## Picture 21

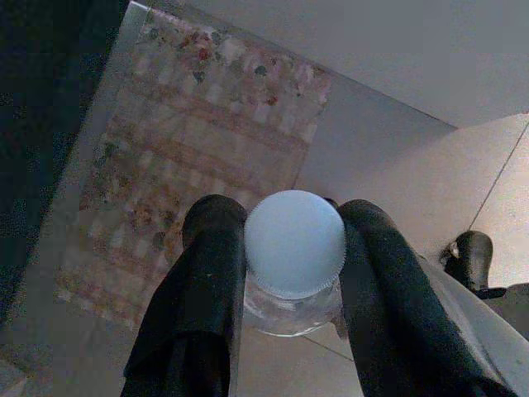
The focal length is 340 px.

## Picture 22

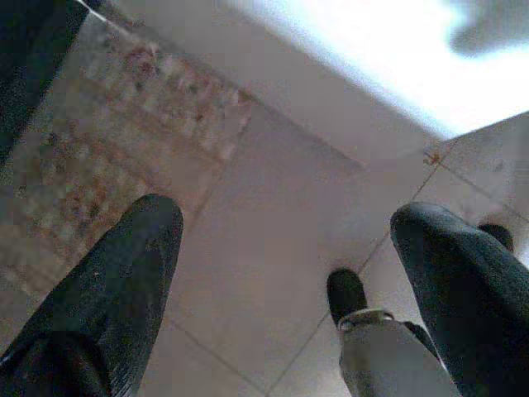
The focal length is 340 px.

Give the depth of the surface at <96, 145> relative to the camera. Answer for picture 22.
Roughly 70.6 cm.

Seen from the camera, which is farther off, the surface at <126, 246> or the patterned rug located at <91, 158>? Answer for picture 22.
The patterned rug located at <91, 158>.

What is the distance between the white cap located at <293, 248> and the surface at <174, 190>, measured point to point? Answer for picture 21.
Roughly 60.0 cm.

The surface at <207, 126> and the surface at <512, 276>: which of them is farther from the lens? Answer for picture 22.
The surface at <207, 126>.

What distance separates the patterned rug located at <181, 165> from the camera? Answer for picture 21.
Roughly 64.8 cm.

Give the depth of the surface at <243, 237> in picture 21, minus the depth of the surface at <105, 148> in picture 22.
-61.7 cm.

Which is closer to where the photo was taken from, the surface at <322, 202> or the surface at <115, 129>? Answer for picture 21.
The surface at <322, 202>.

